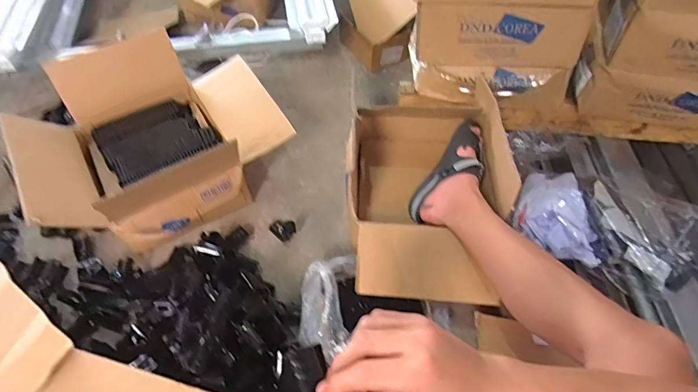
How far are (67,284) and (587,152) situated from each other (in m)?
1.147

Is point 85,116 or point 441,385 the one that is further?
point 85,116

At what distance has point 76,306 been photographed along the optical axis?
32.50 inches

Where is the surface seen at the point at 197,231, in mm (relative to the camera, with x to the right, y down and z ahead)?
(-323, 76, 935)

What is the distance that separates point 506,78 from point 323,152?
465 mm

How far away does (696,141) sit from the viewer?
1.031m

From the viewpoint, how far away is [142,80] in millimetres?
1013

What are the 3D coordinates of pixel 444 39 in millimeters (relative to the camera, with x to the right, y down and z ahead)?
(184, -304, 850)

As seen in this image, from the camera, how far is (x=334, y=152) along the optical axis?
112.1 centimetres

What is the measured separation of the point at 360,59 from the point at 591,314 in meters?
0.920

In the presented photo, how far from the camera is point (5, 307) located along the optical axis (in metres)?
0.698

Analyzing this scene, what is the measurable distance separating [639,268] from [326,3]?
94.0cm

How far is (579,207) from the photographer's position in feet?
2.766

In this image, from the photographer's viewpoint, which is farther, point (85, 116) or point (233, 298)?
point (85, 116)

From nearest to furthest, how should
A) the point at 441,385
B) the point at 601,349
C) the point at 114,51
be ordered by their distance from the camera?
the point at 441,385 → the point at 601,349 → the point at 114,51

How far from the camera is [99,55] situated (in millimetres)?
958

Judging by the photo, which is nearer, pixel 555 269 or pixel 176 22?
pixel 555 269

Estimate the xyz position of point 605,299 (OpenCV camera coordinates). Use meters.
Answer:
(0.367, 0.149, 0.630)

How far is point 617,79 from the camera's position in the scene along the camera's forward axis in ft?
2.860

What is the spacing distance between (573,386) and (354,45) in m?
1.095

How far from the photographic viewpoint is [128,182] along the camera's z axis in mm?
923

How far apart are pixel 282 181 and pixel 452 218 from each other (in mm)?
440

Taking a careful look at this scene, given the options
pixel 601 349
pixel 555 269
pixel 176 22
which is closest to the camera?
pixel 601 349
